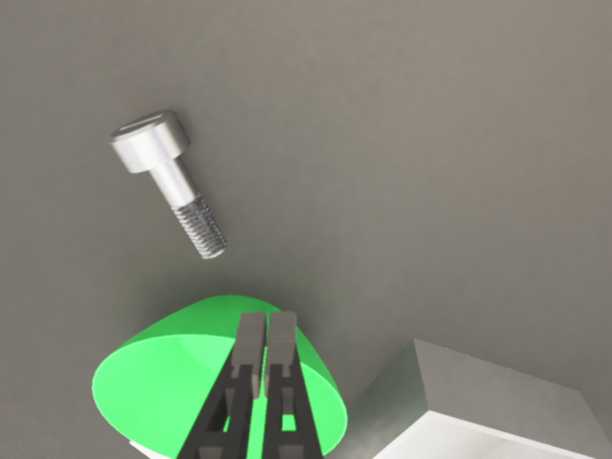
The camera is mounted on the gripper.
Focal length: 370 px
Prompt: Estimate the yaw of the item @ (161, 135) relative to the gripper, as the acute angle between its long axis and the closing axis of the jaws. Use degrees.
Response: 72°

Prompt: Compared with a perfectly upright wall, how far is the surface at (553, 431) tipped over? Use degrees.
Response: 0°

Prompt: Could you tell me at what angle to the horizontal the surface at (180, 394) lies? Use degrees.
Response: 59°

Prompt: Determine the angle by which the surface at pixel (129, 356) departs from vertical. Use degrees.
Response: 28°

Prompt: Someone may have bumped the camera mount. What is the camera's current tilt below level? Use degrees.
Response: 55°

